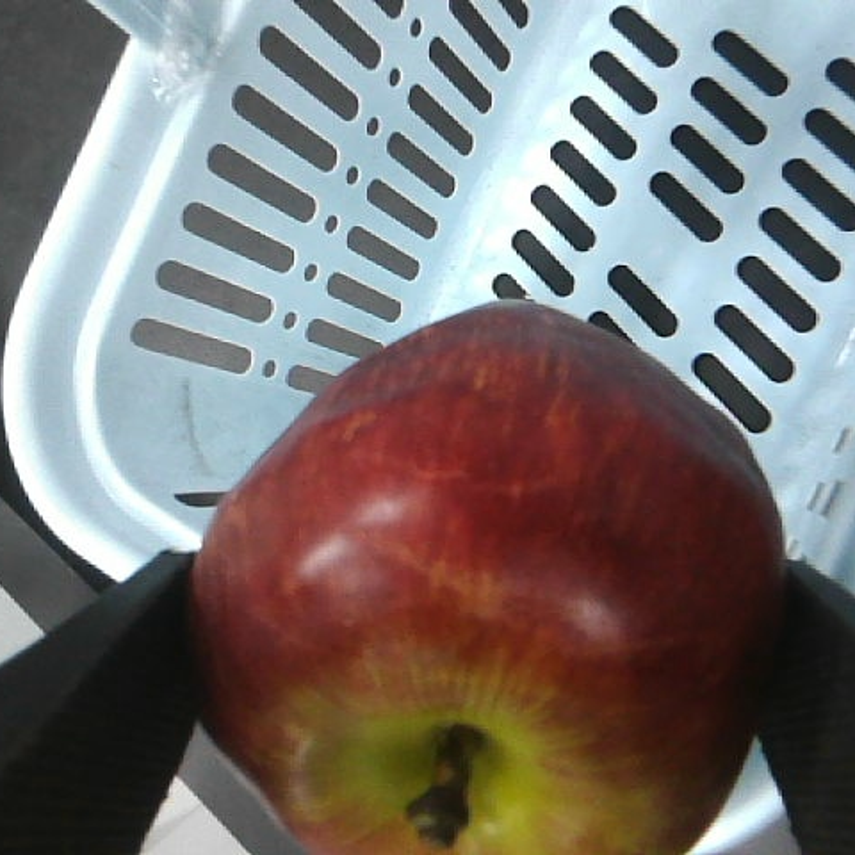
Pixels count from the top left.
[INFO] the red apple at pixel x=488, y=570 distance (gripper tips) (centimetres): 3.3
